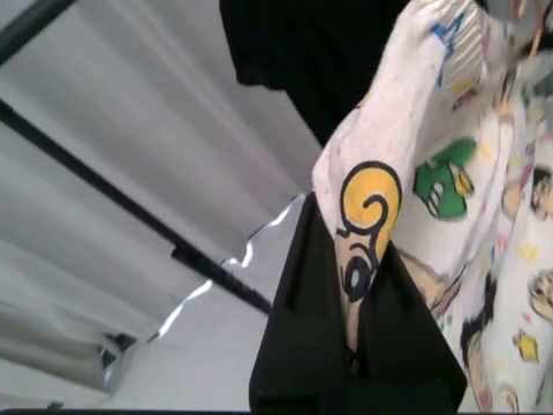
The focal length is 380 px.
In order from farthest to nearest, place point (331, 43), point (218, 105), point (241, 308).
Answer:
point (241, 308), point (218, 105), point (331, 43)

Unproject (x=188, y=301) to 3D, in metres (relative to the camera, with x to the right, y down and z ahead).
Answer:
(-0.398, 0.430, 1.734)

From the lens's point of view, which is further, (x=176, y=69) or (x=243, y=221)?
(x=243, y=221)

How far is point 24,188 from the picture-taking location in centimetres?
120.5

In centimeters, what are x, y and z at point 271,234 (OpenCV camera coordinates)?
(-2.1, 12.5, 171.0)

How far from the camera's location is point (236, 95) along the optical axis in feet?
4.354

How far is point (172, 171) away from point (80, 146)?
0.996ft

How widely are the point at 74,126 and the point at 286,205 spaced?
0.874 meters

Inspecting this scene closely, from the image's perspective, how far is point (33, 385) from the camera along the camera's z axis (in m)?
1.472

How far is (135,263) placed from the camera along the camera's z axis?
5.014ft

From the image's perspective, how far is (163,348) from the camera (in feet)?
5.420

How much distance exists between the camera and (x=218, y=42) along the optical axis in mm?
1214

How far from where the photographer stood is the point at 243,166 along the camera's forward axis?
1507mm

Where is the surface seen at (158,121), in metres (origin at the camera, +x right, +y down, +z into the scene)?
(-0.389, -0.284, 1.272)

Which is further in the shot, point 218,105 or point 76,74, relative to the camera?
point 218,105

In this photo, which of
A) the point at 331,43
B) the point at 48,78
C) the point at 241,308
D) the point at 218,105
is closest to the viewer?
the point at 331,43

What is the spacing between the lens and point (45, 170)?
1.198m

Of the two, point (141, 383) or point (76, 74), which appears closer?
point (76, 74)

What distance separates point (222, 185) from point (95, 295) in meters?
0.654

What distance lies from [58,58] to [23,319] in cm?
98.3

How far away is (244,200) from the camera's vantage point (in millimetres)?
1590

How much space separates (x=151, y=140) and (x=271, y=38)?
752mm

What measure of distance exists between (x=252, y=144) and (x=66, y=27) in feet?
2.244
